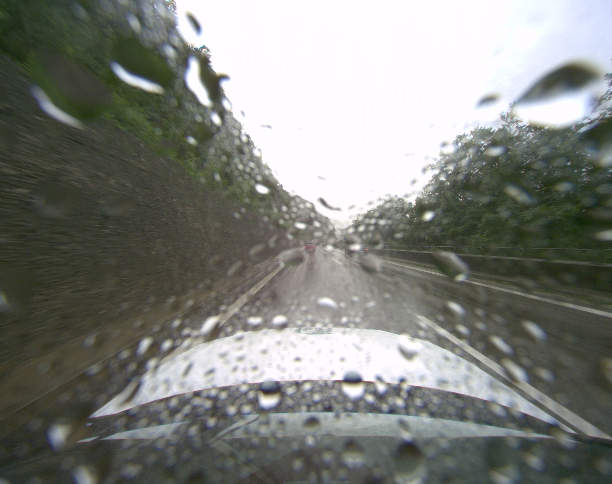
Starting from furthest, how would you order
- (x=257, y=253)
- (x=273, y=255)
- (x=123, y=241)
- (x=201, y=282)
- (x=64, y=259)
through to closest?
1. (x=273, y=255)
2. (x=257, y=253)
3. (x=201, y=282)
4. (x=123, y=241)
5. (x=64, y=259)

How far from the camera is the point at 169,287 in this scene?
542cm

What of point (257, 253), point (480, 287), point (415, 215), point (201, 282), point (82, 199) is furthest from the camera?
point (415, 215)

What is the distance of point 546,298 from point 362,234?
210 feet

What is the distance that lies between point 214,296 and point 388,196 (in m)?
65.0

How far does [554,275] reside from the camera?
7292mm

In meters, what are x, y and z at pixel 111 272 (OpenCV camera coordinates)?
(-3.46, 0.55, 3.99)

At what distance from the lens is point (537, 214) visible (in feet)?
48.1

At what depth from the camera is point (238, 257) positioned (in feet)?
36.3

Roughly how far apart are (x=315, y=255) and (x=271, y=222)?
1118cm

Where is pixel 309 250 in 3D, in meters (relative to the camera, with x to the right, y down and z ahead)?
(-0.14, 1.56, 35.16)

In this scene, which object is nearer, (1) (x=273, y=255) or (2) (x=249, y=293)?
(2) (x=249, y=293)

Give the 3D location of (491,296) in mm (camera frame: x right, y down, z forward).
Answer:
(4975, 1519, 6289)

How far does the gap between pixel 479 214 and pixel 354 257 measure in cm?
1809

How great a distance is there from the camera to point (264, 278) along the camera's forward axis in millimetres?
9671

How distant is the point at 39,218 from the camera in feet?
10.4

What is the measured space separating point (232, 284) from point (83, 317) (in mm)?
4504

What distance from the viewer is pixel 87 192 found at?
405 centimetres

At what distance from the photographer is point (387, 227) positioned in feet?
207

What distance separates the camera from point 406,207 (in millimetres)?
60855

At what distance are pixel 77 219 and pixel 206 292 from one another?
322 cm

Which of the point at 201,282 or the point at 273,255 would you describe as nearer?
the point at 201,282

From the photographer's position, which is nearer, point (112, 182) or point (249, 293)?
point (112, 182)
